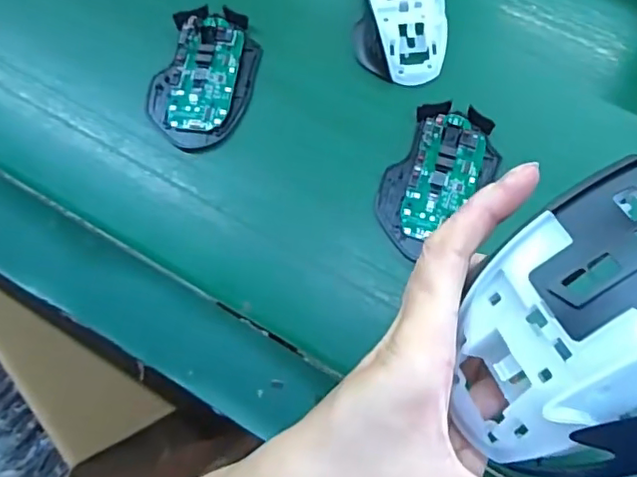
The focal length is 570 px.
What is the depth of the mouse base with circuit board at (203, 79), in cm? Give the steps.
Edges: (230, 9), (180, 150)
Actual size ≈ 11.4 cm
Size in pixels = sqrt((230 - 180)^2 + (150 - 9)^2) = 150 px
Depth = focal length * actual size / size in pixels = 570 * 11.4 / 150 = 43.3 cm
